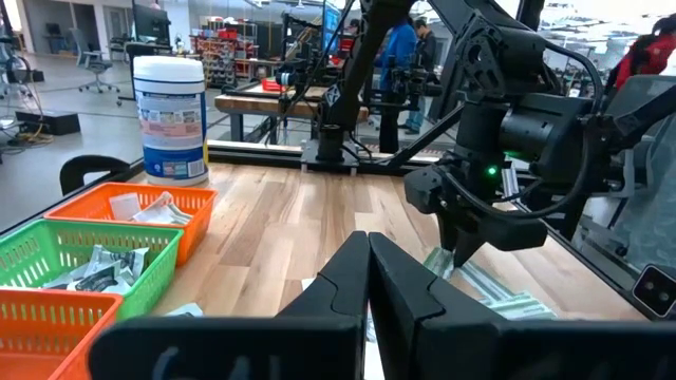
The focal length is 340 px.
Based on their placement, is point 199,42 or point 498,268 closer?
point 498,268

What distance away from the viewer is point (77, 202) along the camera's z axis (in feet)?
1.370

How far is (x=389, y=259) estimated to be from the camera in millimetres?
84

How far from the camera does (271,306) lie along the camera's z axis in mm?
349

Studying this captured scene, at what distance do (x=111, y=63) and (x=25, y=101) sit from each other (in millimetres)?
1123

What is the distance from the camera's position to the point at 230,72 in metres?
4.261

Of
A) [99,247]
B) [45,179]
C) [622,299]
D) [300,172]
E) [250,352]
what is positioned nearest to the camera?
[250,352]

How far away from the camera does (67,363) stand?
209 millimetres

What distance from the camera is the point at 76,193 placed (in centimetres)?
51.4

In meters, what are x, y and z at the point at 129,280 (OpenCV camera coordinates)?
(-0.208, 0.085, 0.334)

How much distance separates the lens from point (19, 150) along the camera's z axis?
3.067m

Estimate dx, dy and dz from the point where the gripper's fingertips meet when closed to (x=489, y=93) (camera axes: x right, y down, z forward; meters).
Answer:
(0.133, -0.116, 0.218)

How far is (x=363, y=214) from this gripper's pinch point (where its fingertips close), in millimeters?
463

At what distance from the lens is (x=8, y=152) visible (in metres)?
2.987

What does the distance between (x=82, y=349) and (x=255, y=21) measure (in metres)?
4.545

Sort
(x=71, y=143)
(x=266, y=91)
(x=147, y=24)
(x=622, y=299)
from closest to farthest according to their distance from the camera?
1. (x=622, y=299)
2. (x=266, y=91)
3. (x=71, y=143)
4. (x=147, y=24)

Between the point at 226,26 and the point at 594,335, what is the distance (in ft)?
15.877

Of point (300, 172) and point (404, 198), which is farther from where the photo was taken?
point (300, 172)

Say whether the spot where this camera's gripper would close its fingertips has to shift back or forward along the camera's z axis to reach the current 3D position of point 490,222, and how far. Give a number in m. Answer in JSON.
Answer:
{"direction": "forward", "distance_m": 0.234}

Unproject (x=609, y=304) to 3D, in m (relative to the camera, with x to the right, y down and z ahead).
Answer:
(0.322, 0.133, 0.405)

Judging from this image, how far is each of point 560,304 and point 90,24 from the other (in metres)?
5.982

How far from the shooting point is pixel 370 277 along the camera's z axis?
0.268 feet

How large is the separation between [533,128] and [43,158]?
3788mm

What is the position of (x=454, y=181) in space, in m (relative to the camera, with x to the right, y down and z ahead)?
(0.118, -0.013, 0.354)

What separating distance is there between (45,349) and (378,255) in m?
0.317

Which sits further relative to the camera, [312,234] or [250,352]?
[312,234]

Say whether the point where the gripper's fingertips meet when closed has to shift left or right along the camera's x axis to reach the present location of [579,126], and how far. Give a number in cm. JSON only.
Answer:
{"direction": "right", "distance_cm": 19.2}
